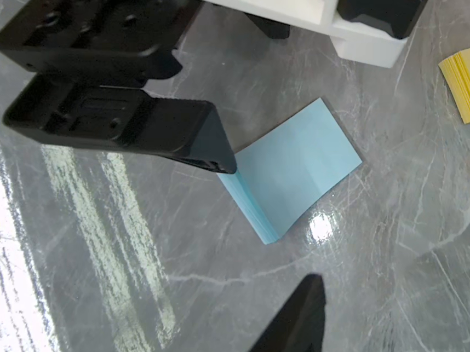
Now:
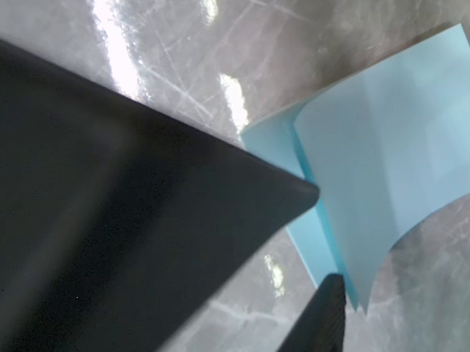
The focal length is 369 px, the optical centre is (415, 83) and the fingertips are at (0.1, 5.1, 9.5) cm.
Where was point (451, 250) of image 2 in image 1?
[339, 218]
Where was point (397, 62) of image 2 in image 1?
[289, 123]
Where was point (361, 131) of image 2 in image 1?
[274, 160]
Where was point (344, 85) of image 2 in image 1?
[263, 138]
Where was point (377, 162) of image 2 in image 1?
[288, 173]
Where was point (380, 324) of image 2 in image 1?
[305, 270]
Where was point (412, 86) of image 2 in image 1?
[299, 132]
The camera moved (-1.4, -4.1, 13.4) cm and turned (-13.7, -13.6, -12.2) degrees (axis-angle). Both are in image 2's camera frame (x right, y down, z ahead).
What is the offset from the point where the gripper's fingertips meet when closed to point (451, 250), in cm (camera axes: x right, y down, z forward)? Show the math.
In image 1: (339, 218)
Lens distortion: small
With the camera's turn undone = (339, 218) rotated by (13.7, 13.6, 12.2) degrees = (413, 114)
Disparity in y = 114 - 250 = -136 px
Pixels from centre = 114 - 83 = 31 px
Depth = (focal length · move down - pixels from centre · move ahead) / disparity = (369 · (-4.1) - 31 · 13.4) / (-136) = (-1512.9 - 415.4) / (-136) = -1928.3 / (-136) = 14.2 cm
Right of the camera ≈ 1.4 cm
Down from the camera ≈ 6.0 cm
From the fingertips = (right, down, depth) - fingertips = (1.4, 6.0, 14.2) - (0.1, 5.1, 9.5) = (1.3, 0.9, 4.7) cm
Between the fingers? no
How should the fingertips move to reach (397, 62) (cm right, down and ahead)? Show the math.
In image 1: (289, 123)
Lens distortion: small, but non-square pixels can throw off triangulation
Estimated depth ≈ 12.2 cm
Right of the camera = (x - centre x) · depth / focal length = (397 - 415) · 12.2 / 369 = -0.6 cm
Down from the camera = (y - centre y) · depth / focal length = (62 - 83) · 12.2 / 369 = -0.7 cm
From the fingertips = (right, down, depth) - fingertips = (-0.6, -0.7, 12.2) - (0.1, 5.1, 9.5) = (-0.7, -5.8, 2.7) cm
Between the fingers? no
